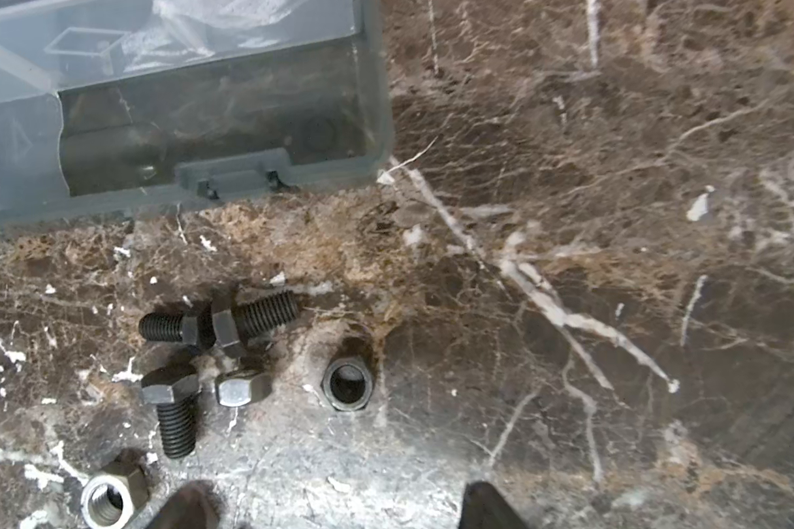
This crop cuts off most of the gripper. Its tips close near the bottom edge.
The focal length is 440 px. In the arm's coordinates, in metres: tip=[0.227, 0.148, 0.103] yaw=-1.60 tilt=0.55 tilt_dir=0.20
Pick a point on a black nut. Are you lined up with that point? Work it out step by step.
Black nut: pixel (347, 384)
Spot straight below the gripper: (364, 409)
Error right in the picture ~ -0.008 m
Error up in the picture ~ 0.008 m
Picture right, in the arm's axes = (cos(yaw), sin(yaw)) = (cos(-1.60), sin(-1.60)) = (-0.029, -1.000)
Picture up, in the arm's axes = (-sin(yaw), cos(yaw)) = (1.000, -0.029)
Move = error right * picture right + error up * picture up = -0.008 * (-0.029, -1.000) + 0.008 * (1.000, -0.029) = (0.008, 0.008) m
New position = tip + move = (0.227, 0.148) + (0.008, 0.008) = (0.235, 0.156) m
Distance to move = sqrt(0.008**2 + 0.008**2) = 0.011 m
Lined up (within 0.02 m)? 0.011 < 0.02, so yes
